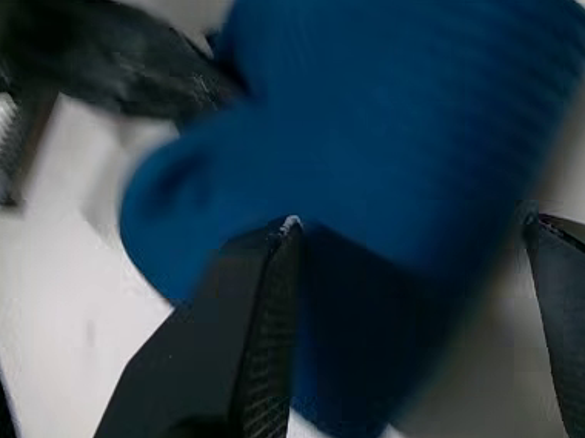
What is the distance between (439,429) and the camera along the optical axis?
0.102 meters

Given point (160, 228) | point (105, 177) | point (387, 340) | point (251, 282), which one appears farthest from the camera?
point (105, 177)

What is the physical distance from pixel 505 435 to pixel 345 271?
0.036m

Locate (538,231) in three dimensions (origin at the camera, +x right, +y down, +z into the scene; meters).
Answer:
(0.038, 0.002, 0.090)

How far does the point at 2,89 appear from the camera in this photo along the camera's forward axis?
0.187m

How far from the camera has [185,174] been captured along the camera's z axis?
0.134m

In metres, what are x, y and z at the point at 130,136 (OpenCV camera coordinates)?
(-0.057, -0.030, 0.221)

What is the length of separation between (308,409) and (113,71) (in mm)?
113

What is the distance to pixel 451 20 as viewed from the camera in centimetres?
9.2

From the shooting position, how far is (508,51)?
0.290 feet

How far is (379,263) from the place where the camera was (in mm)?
96

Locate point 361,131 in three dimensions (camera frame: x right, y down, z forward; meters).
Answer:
(0.012, -0.015, 0.101)

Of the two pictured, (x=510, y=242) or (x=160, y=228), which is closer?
(x=510, y=242)

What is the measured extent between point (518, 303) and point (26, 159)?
16.7 cm

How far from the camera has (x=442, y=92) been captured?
9.2cm

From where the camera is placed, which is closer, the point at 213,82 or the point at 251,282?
the point at 251,282

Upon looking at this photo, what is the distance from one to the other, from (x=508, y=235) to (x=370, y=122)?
0.030m

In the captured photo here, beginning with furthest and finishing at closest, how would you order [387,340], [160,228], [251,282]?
1. [160,228]
2. [387,340]
3. [251,282]

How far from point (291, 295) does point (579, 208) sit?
49mm

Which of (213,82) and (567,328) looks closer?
(567,328)

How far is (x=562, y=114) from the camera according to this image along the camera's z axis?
0.095 meters

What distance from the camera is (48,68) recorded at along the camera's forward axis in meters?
0.177
